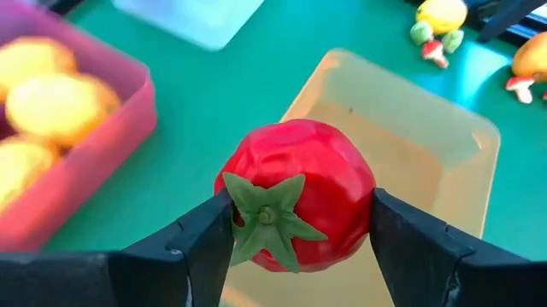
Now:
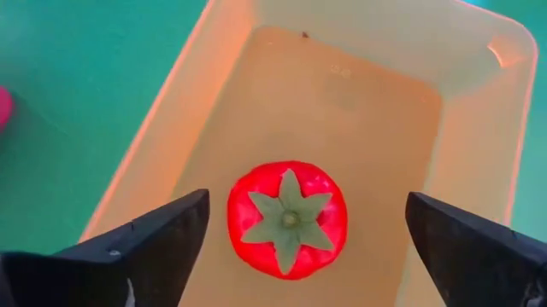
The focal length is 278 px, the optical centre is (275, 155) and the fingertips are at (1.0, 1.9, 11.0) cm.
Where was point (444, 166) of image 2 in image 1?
[442, 212]
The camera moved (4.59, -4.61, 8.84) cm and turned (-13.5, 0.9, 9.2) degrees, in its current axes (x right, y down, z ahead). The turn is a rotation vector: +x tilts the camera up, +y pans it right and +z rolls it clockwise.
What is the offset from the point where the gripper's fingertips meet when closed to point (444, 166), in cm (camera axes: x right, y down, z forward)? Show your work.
Match in image 1: (442, 212)
Lens distortion: small
With the camera's turn undone = (442, 212) rotated by (13.5, -0.9, -9.2) degrees = (436, 119)
Parallax in y = 119 − 166 = -47 px
Pixels from centre = 119 − 155 = -36 px
Depth = (focal length × move down − pixels from centre × move ahead) ÷ parallax = (278 × (-4.61) − (-36) × 8.84) ÷ (-47) = (-1281.58 − (-318.24)) ÷ (-47) = -963.34 ÷ (-47) = 20.5 cm
Right of the camera = (x − centre x) × depth ÷ focal length = (444 − 275) × 20.5 ÷ 278 = 12.5 cm
Down from the camera = (y − centre y) × depth ÷ focal length = (166 − 155) × 20.5 ÷ 278 = 0.8 cm
Offset = (right, down, depth) − fingertips = (12.5, 0.8, 20.5) − (1.0, 1.9, 11.0) = (11.5, -1.1, 9.5) cm
Between the fingers? no
